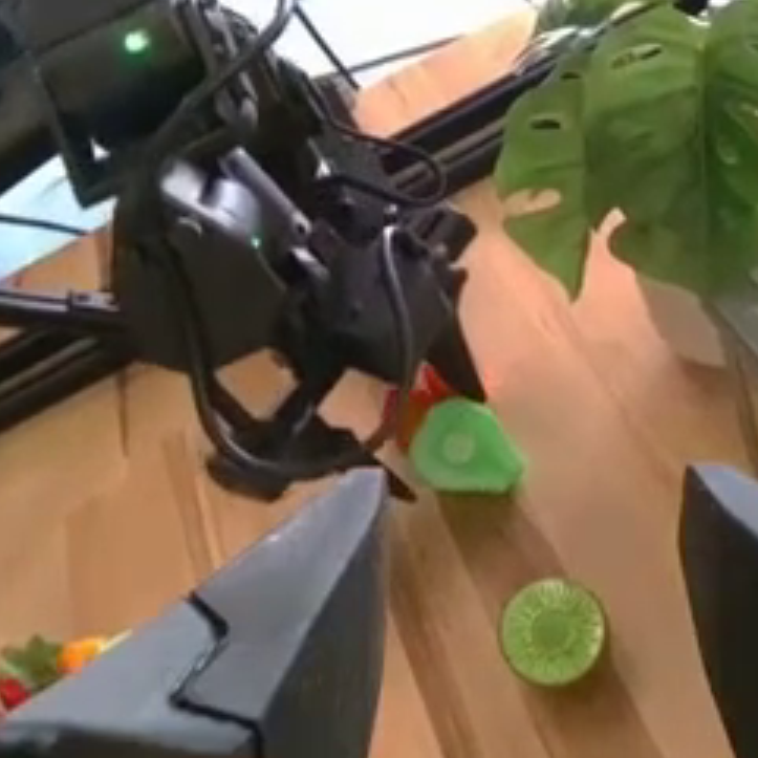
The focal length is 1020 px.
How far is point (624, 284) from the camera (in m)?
0.611
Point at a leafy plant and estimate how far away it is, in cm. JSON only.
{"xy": [680, 117], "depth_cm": 38.0}
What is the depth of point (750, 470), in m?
0.501
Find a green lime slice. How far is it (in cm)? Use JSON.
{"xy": [555, 624], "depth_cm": 44.5}
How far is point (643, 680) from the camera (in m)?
0.448
